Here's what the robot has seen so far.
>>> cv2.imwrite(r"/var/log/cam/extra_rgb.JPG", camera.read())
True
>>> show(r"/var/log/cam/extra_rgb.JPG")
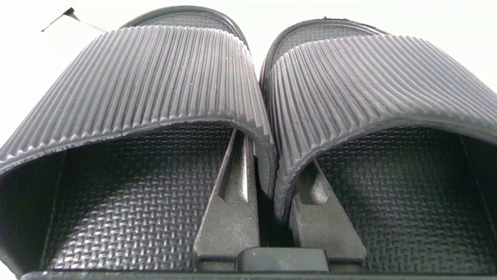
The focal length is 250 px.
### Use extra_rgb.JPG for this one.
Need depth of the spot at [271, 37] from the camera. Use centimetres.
35.6

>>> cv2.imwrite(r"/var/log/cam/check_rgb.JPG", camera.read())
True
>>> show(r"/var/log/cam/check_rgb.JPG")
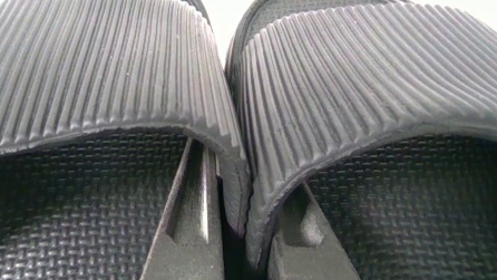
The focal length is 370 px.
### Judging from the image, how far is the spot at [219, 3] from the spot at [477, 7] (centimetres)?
21.8

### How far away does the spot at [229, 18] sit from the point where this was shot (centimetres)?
32.0

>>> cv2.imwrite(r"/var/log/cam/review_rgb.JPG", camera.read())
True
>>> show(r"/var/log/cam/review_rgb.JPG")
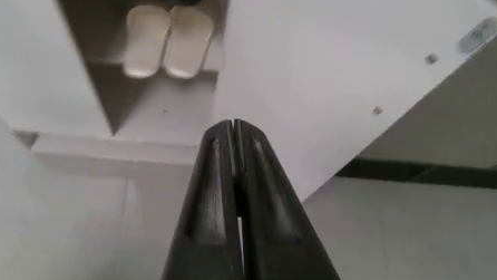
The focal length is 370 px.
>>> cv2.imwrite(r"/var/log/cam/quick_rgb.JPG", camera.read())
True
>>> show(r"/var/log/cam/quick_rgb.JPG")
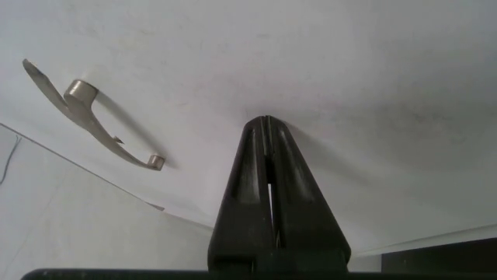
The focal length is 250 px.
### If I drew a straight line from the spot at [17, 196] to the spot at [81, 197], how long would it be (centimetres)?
27.5

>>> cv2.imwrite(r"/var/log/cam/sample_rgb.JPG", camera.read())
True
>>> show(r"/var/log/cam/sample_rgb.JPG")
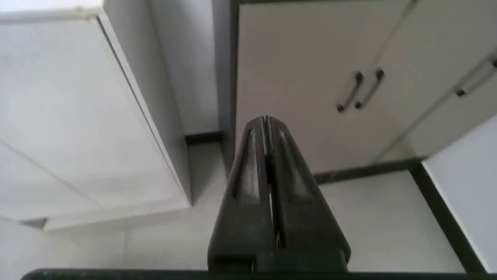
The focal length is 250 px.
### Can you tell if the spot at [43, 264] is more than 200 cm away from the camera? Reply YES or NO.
NO.

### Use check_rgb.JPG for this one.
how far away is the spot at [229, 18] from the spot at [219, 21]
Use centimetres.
0.8

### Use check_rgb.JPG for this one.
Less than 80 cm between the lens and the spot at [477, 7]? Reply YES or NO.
YES.

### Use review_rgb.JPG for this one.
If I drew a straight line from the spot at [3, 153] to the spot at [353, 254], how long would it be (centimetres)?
102.5

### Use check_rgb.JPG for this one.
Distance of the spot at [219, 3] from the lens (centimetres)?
32.9

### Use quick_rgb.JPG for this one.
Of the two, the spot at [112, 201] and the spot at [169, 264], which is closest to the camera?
spot at [169, 264]

